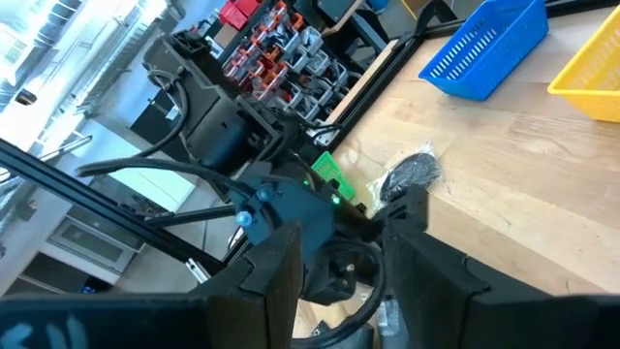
Check which of the surface at <124, 260> and the surface at <118, 144> is farther from the camera.
the surface at <124, 260>

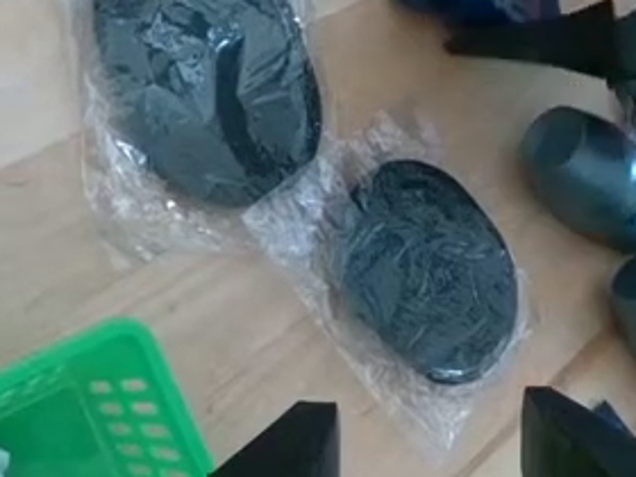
Check which of the surface at <466, 325> and the surface at <607, 241> is farther from the camera.
the surface at <607, 241>

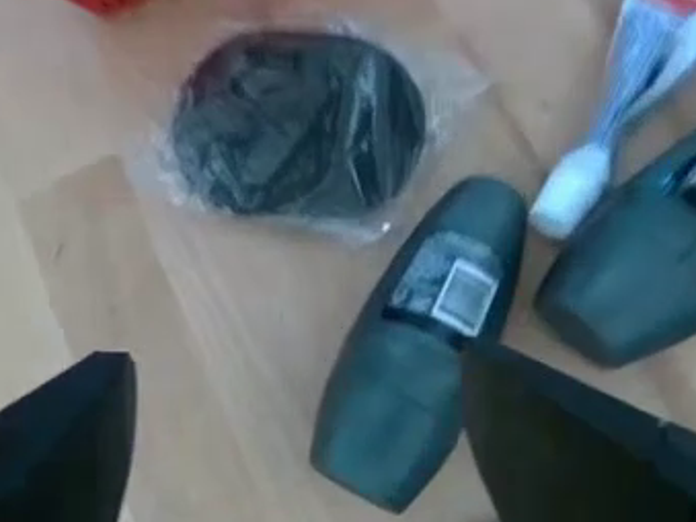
Check which of the surface at <146, 346> and the surface at <372, 383> is farther from the camera.
the surface at <146, 346>

